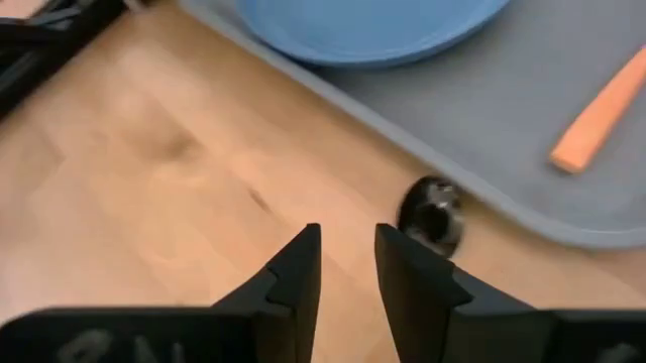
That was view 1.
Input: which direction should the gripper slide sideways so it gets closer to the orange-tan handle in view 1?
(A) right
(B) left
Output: (A)
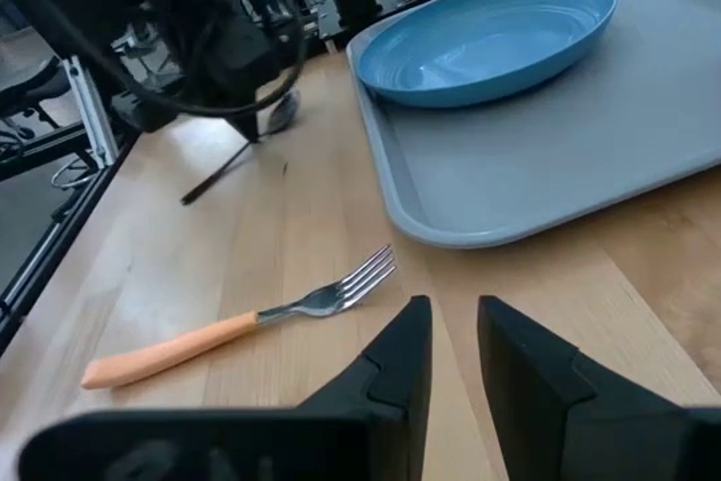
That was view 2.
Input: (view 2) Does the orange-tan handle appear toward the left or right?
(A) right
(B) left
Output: (B)
